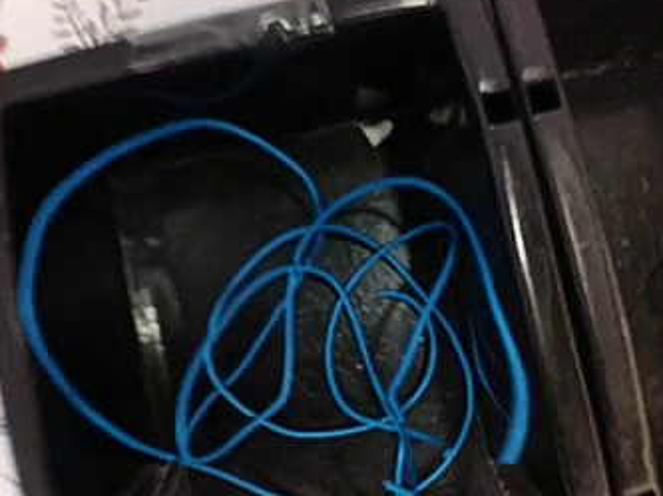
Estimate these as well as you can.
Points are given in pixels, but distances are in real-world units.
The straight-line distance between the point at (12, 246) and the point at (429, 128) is 4.4 inches.
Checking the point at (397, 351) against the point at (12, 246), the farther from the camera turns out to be the point at (397, 351).
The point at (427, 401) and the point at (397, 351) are 0.7 inches apart.
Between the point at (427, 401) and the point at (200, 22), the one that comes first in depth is the point at (200, 22).
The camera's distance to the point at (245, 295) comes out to 7.7 inches.
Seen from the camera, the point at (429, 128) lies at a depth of 7.2 inches.
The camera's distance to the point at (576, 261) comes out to 5.1 inches.
